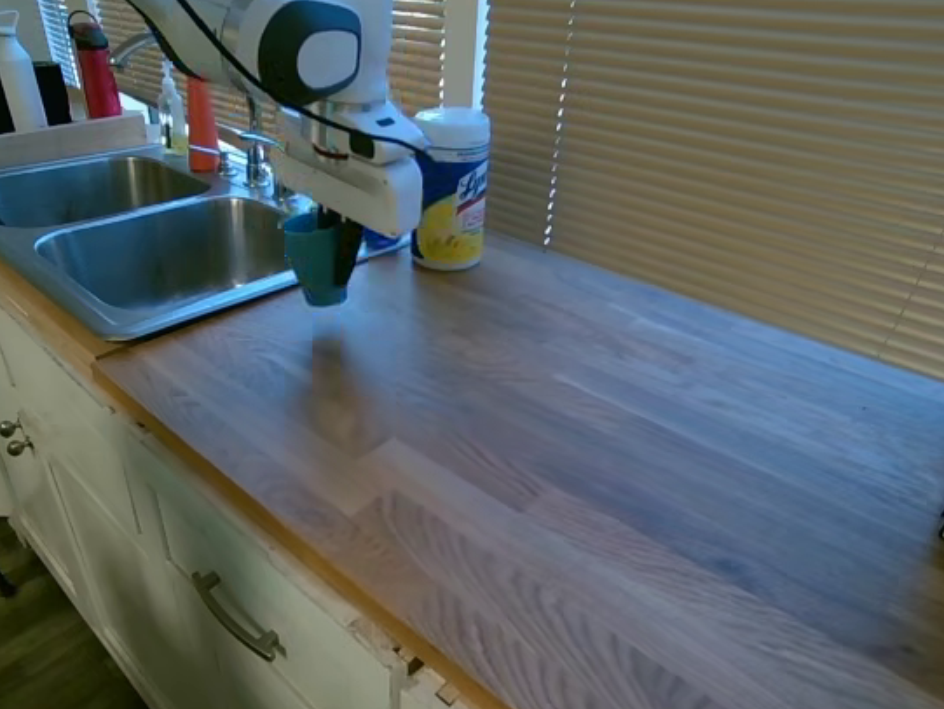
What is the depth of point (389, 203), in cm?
67.8
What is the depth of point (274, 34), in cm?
53.8
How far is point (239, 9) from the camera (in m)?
0.552
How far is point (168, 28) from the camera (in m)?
0.592
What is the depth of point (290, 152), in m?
0.754
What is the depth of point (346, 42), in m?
0.575
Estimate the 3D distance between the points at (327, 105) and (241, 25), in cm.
11.8
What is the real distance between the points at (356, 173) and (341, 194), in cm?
3.5
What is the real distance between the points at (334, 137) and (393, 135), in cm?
5.9
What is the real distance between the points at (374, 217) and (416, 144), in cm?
8.6
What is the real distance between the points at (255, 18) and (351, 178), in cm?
19.4
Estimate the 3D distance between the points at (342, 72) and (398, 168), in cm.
10.5
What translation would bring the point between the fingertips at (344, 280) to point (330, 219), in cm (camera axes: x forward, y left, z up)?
-4.7, 1.2, 6.2
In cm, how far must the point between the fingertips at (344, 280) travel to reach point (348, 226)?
8.1
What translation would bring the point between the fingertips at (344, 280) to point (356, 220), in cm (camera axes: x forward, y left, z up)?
-7.0, -1.8, 5.5
